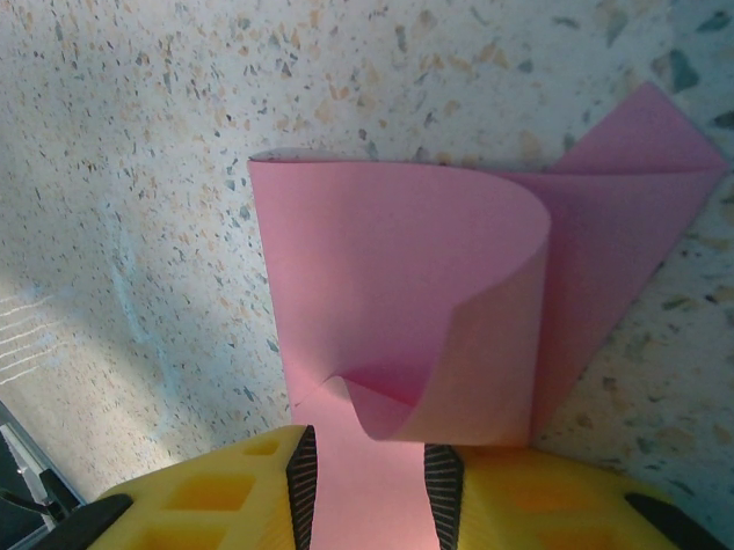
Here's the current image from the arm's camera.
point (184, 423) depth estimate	18 centimetres
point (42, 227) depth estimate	20 centimetres
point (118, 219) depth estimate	15 centimetres
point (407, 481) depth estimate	10 centimetres
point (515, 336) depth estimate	7 centimetres
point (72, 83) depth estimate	14 centimetres
